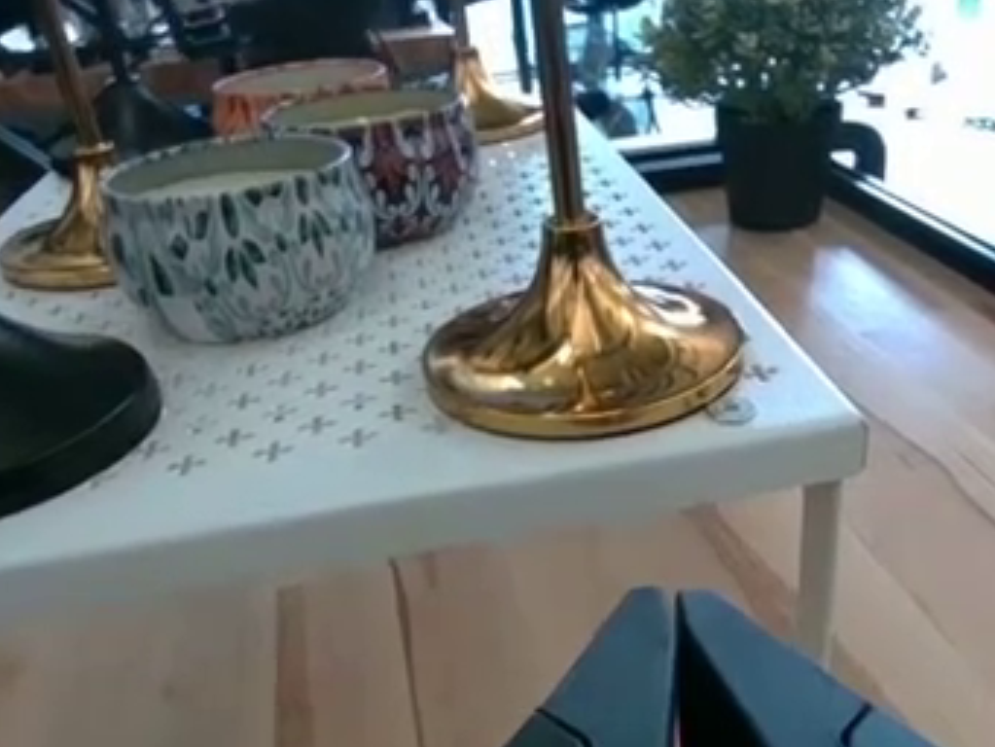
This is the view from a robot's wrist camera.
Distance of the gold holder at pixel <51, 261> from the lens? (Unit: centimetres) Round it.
26 centimetres.
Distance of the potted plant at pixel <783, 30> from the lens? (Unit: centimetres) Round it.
56 centimetres.
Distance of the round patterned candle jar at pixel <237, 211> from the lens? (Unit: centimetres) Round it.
19 centimetres.
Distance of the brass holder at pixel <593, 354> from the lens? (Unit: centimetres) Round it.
18 centimetres.
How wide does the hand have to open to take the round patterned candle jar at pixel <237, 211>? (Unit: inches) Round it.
2 inches.
